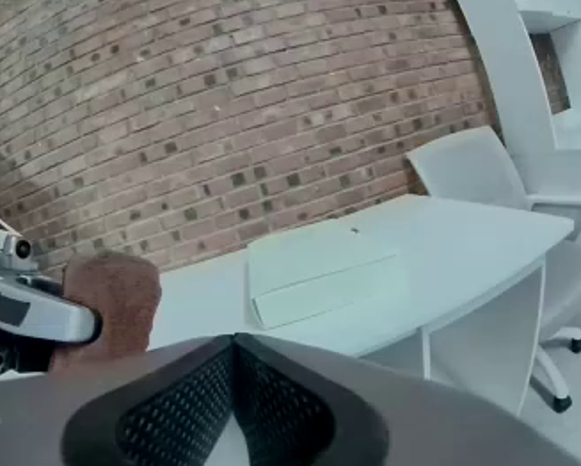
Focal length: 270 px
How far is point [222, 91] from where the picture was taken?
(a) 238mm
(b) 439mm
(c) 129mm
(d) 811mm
(d)
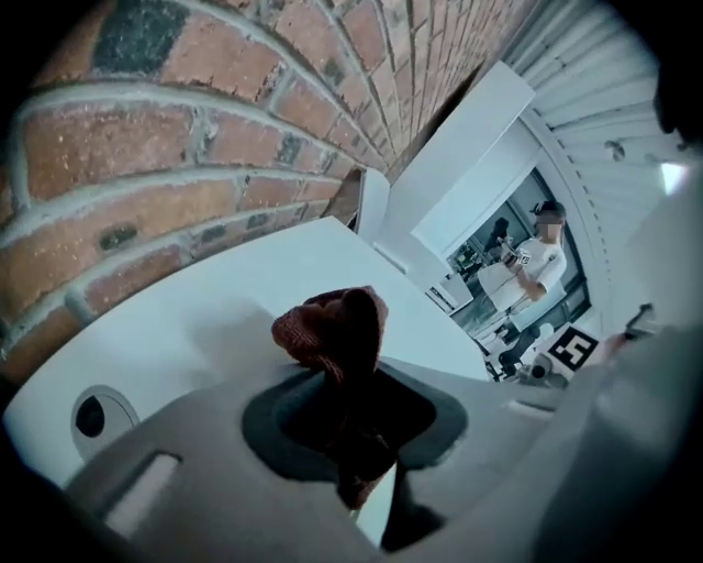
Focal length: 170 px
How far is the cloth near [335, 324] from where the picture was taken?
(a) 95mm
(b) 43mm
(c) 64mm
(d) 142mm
(a)
